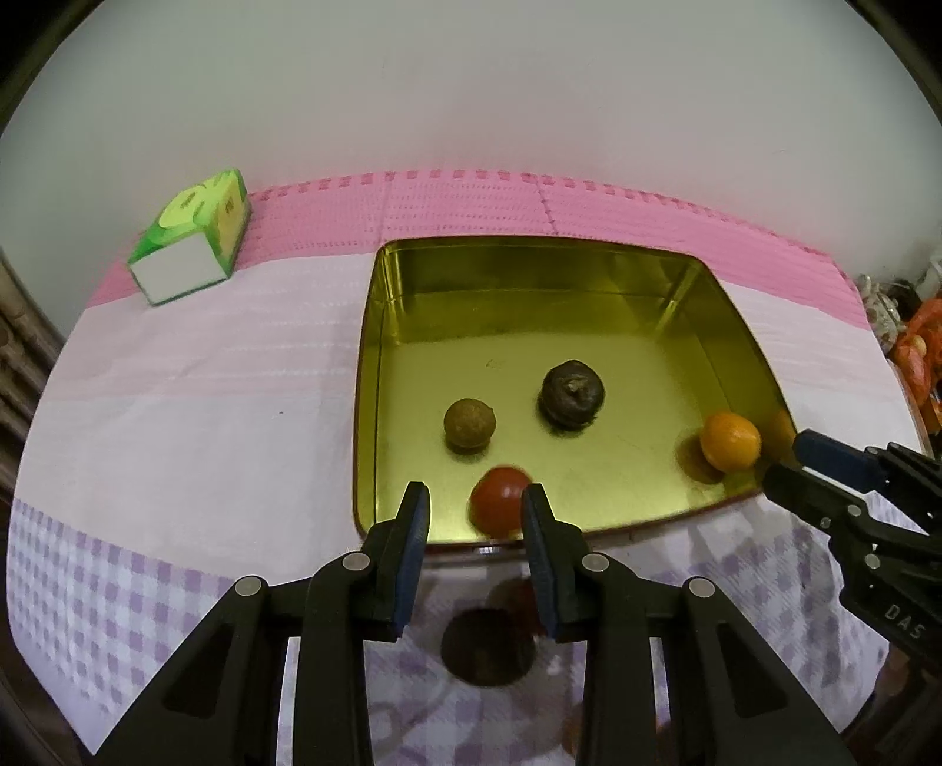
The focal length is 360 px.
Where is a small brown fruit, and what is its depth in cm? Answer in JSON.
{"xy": [469, 423], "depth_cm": 17.6}
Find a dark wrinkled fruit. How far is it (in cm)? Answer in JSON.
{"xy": [572, 392], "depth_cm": 18.5}
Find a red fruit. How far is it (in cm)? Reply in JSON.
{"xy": [498, 506], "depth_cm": 15.0}
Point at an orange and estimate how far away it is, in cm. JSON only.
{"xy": [729, 441], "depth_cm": 16.6}
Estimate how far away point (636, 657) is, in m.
0.047
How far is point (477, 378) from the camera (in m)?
0.214
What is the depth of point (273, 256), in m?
0.274
